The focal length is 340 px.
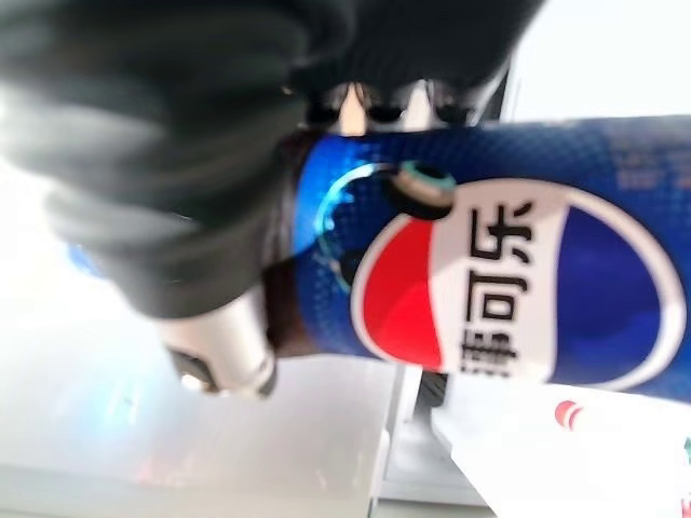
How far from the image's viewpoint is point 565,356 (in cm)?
6.8

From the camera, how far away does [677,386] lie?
67 millimetres

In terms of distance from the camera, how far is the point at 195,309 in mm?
69

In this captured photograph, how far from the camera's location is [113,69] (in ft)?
0.141

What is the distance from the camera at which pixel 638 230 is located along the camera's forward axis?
0.061 m

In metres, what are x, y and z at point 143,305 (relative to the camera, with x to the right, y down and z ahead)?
(-0.037, 0.006, 0.069)

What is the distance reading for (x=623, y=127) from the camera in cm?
7.0

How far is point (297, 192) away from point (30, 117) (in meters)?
0.048

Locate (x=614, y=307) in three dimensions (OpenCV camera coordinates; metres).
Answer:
(0.052, 0.006, 0.062)

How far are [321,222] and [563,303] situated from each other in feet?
0.167

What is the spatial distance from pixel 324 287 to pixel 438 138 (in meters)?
0.043

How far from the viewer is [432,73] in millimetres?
74

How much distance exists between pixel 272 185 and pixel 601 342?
68 millimetres

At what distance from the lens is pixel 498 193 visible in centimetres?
6.8

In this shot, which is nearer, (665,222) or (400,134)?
(665,222)
